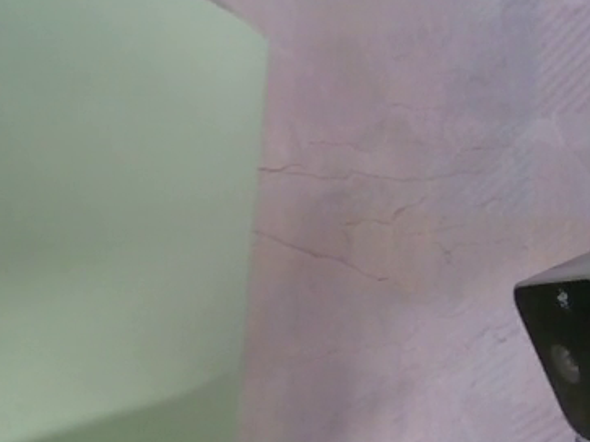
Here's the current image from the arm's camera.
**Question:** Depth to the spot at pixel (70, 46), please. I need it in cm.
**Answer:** 13 cm

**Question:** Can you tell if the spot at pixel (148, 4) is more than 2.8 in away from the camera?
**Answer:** yes

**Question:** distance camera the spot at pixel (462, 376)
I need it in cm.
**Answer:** 31 cm

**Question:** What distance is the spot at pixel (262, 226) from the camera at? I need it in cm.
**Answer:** 18 cm

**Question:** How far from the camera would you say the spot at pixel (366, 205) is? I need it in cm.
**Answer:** 23 cm

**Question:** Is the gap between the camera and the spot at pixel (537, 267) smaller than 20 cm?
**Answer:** no

